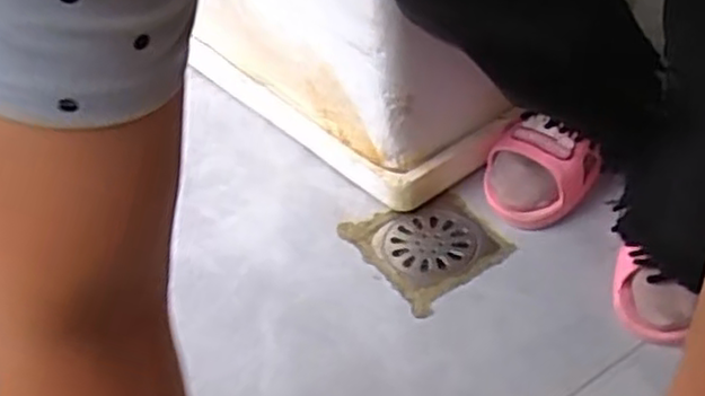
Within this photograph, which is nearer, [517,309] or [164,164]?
[164,164]

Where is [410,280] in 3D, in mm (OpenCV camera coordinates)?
(47, 67, 640)

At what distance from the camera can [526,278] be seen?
24.81 inches

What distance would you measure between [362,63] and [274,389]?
258 millimetres

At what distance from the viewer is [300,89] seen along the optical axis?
2.416 ft

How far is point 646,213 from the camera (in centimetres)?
57.2

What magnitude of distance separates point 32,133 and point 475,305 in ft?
1.303

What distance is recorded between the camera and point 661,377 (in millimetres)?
552

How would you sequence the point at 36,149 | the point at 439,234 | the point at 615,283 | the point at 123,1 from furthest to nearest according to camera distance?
1. the point at 439,234
2. the point at 615,283
3. the point at 36,149
4. the point at 123,1

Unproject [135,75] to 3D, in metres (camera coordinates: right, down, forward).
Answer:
(-0.072, -0.041, 0.267)

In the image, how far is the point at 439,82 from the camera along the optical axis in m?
0.633

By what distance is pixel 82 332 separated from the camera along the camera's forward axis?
0.989ft

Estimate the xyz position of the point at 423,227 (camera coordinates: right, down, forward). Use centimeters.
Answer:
(6.2, 2.6, 68.6)

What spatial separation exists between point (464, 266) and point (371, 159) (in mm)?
128

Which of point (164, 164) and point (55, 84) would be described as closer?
point (55, 84)

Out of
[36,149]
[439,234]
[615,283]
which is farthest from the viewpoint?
[439,234]

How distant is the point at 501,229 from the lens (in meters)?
0.666

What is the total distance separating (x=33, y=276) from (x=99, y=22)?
10.5cm

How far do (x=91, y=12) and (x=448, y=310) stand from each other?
0.417 m

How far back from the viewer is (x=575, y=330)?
585 millimetres

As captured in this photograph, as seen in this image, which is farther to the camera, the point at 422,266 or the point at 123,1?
the point at 422,266

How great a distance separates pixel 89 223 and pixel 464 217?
0.436 metres

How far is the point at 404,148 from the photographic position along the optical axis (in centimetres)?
66.6
